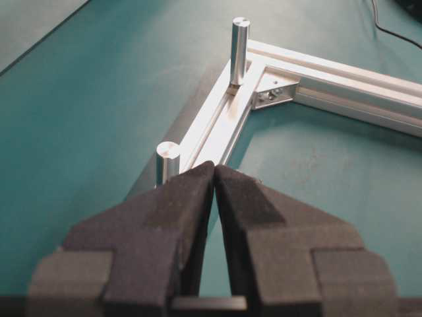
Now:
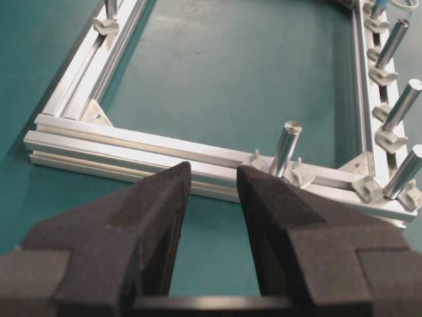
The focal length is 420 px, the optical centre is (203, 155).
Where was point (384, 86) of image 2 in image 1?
out of view
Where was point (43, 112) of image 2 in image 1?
out of view
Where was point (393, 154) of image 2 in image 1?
out of view
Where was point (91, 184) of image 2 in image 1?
out of view
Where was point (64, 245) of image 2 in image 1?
on the gripper
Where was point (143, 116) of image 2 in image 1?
out of view
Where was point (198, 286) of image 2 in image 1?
out of view
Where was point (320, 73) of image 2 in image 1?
out of view
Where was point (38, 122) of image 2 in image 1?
out of view
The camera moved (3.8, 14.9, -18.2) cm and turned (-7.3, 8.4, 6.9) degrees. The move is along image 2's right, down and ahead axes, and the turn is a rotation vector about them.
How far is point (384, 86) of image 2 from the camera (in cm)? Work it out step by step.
In image 1: out of view, so can't triangulate
Estimated depth ≈ 39.7 cm
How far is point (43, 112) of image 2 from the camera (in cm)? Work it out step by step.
In image 1: out of view, so can't triangulate
Estimated depth ≈ 34.5 cm
